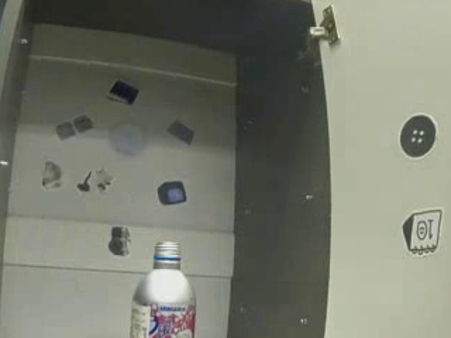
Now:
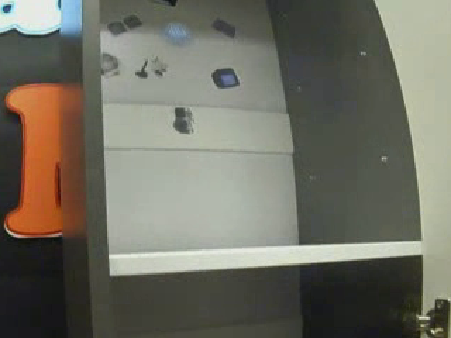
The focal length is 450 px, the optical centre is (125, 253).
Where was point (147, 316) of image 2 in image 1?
out of view
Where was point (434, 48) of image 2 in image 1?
[371, 226]
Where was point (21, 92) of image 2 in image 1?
out of view
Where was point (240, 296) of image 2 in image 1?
out of view
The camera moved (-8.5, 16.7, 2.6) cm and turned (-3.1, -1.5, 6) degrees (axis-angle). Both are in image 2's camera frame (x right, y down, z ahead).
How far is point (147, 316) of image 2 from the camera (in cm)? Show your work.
Match in image 1: out of view, so can't triangulate
Estimated depth ~ 61.2 cm
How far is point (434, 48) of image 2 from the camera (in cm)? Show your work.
Match in image 1: (371, 226)
Lens distortion: too large to triangulate
Estimated depth ~ 34.9 cm
